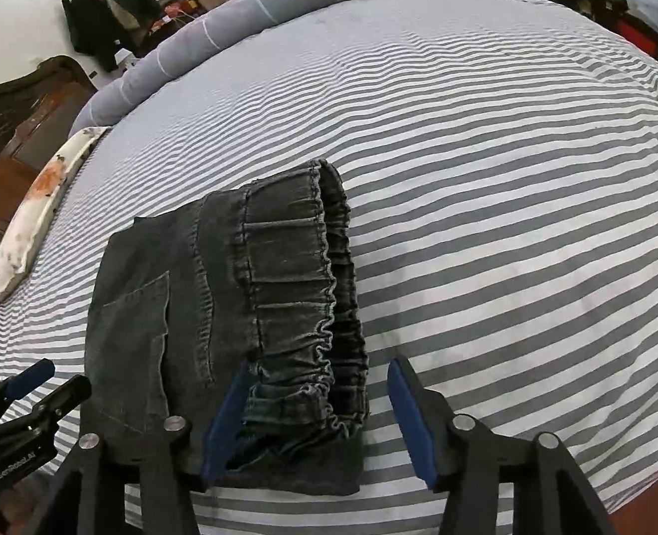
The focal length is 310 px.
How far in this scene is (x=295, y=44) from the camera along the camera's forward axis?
49.8 centimetres

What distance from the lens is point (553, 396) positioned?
118 mm

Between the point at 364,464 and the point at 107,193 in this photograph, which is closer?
the point at 364,464

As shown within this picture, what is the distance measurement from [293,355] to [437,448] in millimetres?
79

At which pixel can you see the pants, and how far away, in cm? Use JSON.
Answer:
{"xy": [240, 305], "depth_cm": 15.4}

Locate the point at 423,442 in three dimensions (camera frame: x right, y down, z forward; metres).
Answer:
(0.026, 0.046, 0.070)

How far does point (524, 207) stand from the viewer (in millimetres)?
174

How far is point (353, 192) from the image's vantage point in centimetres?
22.6

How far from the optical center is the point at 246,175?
0.286 meters

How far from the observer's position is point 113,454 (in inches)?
2.20

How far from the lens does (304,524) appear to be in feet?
0.438

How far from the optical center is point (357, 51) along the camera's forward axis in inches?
14.95

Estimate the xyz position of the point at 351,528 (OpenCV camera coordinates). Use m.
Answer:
(0.014, 0.146, 0.126)

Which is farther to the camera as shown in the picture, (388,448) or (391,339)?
(391,339)

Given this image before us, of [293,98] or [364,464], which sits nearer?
[364,464]

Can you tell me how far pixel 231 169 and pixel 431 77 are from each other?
9.63 inches

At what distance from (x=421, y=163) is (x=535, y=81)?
20.3 cm

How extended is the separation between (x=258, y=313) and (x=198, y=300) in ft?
0.171
